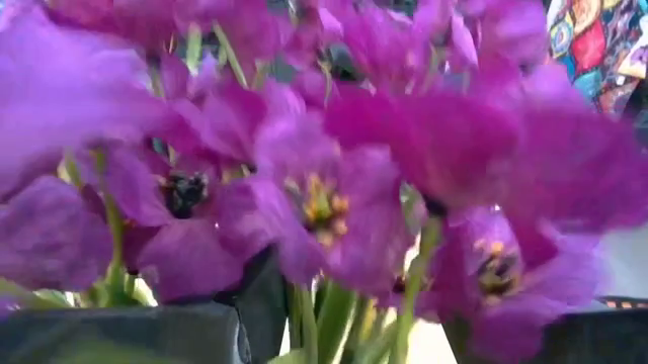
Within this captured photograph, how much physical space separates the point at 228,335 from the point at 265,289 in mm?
19

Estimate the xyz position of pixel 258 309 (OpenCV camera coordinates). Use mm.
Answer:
(-14, 26, 67)

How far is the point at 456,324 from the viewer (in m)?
0.080

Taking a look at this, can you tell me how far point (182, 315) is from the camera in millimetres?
40

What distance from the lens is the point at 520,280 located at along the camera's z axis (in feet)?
0.222

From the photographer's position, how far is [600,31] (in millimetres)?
2233

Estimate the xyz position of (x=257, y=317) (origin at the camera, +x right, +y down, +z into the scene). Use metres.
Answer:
(-0.014, 0.027, 0.066)

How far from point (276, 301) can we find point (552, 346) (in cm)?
5.6

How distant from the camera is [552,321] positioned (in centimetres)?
5.1

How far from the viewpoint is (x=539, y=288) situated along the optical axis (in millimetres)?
65

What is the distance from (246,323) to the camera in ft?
0.199

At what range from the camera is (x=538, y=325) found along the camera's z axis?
0.176 ft

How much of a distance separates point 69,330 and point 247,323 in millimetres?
30

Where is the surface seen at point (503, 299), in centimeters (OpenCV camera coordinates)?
(3.4, 2.2, 6.3)

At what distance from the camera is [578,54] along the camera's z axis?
7.930 feet

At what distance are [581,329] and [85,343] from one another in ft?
0.208

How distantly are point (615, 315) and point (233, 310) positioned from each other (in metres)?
0.055
